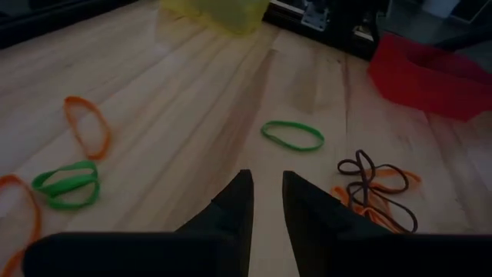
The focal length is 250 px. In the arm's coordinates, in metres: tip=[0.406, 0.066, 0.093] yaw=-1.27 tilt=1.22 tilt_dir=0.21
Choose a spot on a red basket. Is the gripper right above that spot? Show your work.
Red basket: pixel (426, 77)
Where the gripper would land: (228, 268)
Offset right in the picture ≈ 0.269 m
Offset up in the picture ≈ 0.273 m
Picture right, in the arm's axes = (cos(yaw), sin(yaw)) = (cos(-1.27), sin(-1.27)) = (0.296, -0.955)
Picture up, in the arm's axes = (-sin(yaw), cos(yaw)) = (0.955, 0.296)
Move = offset right × picture right + offset up × picture up = 0.269 × (0.296, -0.955) + 0.273 × (0.955, 0.296) = (0.340, -0.176) m
Goal = tip + move = (0.406, 0.066) + (0.340, -0.176) = (0.746, -0.110) m
Length of the move = √(0.340² + (-0.176)²) = 0.383 m
Lined up (within 0.02 m)? 0.383 ≥ 0.02, so no
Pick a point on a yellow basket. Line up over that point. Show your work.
Yellow basket: pixel (234, 15)
Where the gripper would land: (228, 268)
Offset right in the picture ≈ -0.026 m, after correcting for the viewing angle (in raw pixels, the point is right of the landing spot)
Offset up in the picture ≈ 0.370 m
Picture right, in the arm's axes = (cos(yaw), sin(yaw)) = (cos(-1.27), sin(-1.27)) = (0.296, -0.955)
Picture up, in the arm's axes = (-sin(yaw), cos(yaw)) = (0.955, 0.296)
Move = offset right × picture right + offset up × picture up = -0.026 × (0.296, -0.955) + 0.370 × (0.955, 0.296) = (0.346, 0.134) m
Goal = tip + move = (0.406, 0.066) + (0.346, 0.134) = (0.752, 0.200) m
Length of the move = √(0.346² + 0.134²) = 0.371 m
Lined up already (within 0.02 m)? 0.371 ≥ 0.02, so no
